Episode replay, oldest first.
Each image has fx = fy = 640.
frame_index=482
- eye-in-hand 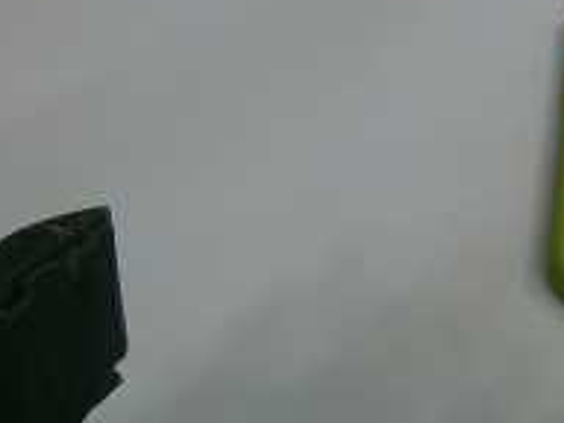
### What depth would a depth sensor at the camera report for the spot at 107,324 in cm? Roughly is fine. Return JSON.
{"result_cm": 8}

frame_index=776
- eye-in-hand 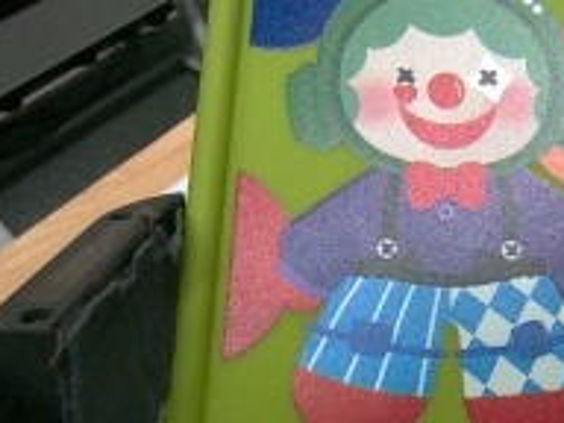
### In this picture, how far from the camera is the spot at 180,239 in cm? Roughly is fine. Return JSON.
{"result_cm": 9}

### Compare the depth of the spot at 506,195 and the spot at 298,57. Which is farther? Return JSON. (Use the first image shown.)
{"result": "spot at 298,57"}

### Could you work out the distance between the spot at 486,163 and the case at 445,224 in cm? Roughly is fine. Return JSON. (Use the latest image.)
{"result_cm": 1}

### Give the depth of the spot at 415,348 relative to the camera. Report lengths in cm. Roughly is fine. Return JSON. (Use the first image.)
{"result_cm": 19}

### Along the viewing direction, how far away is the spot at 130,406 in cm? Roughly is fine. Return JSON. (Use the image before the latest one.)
{"result_cm": 19}

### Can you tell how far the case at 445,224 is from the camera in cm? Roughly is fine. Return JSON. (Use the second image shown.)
{"result_cm": 8}

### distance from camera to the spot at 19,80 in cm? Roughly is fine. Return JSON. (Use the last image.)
{"result_cm": 167}

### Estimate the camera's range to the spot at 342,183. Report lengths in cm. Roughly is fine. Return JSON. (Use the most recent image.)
{"result_cm": 9}

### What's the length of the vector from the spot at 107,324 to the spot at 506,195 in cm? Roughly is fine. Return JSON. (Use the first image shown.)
{"result_cm": 17}

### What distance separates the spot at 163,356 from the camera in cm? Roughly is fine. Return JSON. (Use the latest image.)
{"result_cm": 8}

